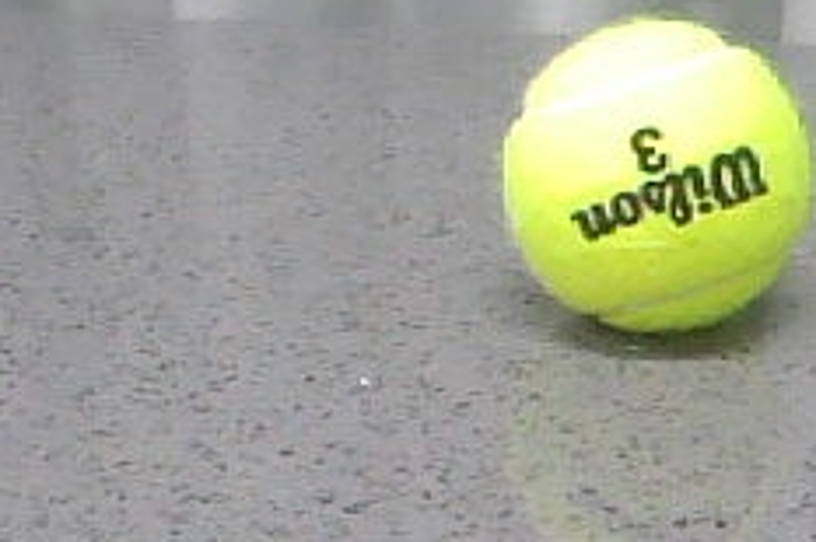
Across, is the Wilson tennis ball located at [653, 176] bigger than 0.2 meters?
No
How far back from the lens is the Wilson tennis ball located at [653, 176], in metres?
0.346
